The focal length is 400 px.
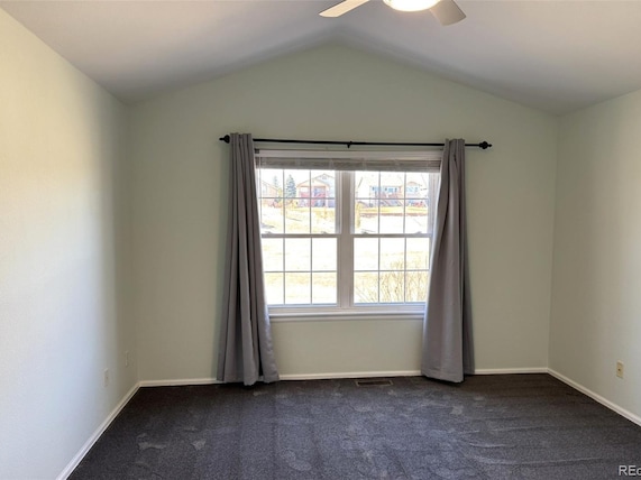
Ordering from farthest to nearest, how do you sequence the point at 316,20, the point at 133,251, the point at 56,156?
1. the point at 133,251
2. the point at 316,20
3. the point at 56,156

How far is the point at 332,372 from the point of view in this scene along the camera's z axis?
11.6 feet

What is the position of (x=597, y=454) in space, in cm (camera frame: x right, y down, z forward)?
(165, 128, 236)

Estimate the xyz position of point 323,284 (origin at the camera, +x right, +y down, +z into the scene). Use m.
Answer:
(0.03, 0.39, 3.59)

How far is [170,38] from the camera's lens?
2.33 metres

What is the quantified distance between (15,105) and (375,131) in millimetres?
2455

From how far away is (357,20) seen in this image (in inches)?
113

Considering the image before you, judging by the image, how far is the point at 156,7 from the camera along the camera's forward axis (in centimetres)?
198

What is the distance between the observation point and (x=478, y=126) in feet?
11.4

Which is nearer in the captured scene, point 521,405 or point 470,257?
point 521,405

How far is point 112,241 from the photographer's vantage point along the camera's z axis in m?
2.92

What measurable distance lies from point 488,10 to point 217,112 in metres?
2.10

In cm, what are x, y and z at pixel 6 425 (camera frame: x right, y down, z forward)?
(-132, 78, 174)

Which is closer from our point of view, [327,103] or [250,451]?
[250,451]

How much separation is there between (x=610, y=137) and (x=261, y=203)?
2752mm

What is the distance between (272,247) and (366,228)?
2.78 feet

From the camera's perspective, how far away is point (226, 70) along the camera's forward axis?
3166mm

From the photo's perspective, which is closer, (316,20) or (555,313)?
(316,20)

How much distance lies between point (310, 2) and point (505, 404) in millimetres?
3097

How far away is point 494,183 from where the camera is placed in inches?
138

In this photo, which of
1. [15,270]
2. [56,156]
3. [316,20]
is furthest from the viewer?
[316,20]

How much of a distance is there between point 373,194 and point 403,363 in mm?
1533

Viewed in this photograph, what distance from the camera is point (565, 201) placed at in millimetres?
3416
